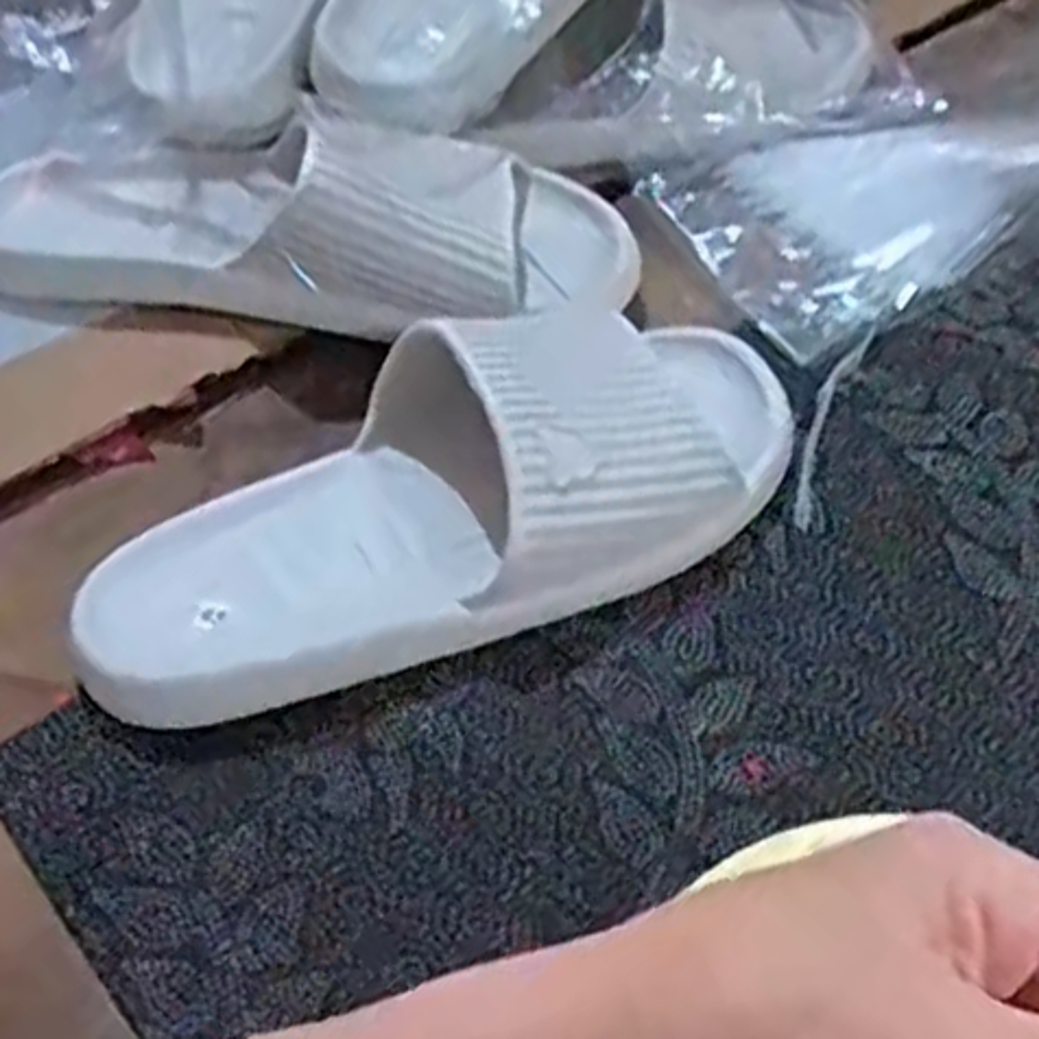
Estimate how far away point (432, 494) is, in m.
0.45
